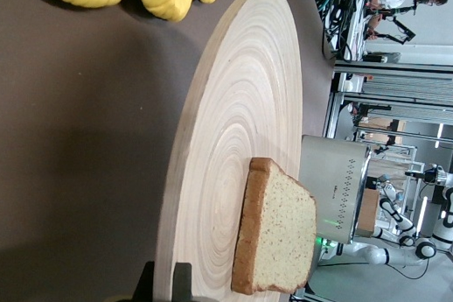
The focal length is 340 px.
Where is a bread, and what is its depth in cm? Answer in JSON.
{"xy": [277, 238], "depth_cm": 28.2}
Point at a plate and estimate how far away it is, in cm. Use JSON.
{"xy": [237, 115], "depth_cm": 22.6}
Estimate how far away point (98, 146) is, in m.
0.237
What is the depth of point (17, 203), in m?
0.188
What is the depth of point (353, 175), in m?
0.765
